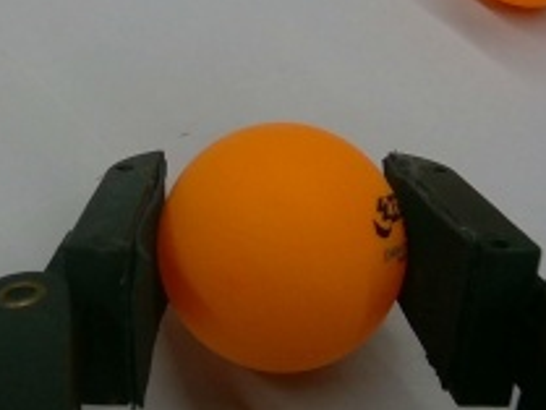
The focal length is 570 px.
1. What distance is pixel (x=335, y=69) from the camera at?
149 mm.
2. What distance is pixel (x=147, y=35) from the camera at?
144 mm.
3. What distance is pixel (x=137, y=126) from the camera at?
131 mm.
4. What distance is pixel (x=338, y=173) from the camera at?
74 mm.
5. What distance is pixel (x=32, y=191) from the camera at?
120 mm.
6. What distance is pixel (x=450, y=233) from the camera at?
73 mm.
